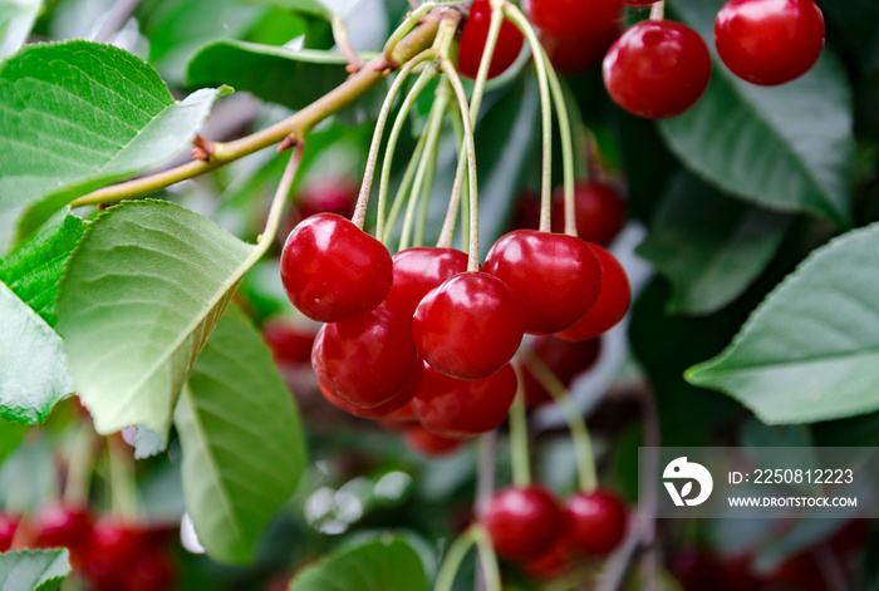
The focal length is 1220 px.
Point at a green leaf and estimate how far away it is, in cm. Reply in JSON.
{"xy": [237, 441], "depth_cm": 27.5}
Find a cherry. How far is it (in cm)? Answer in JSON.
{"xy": [546, 277], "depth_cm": 20.2}
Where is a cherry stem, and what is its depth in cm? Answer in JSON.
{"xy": [544, 109], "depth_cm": 21.8}
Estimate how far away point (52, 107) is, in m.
0.201
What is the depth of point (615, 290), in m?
0.222
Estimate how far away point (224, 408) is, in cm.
27.0
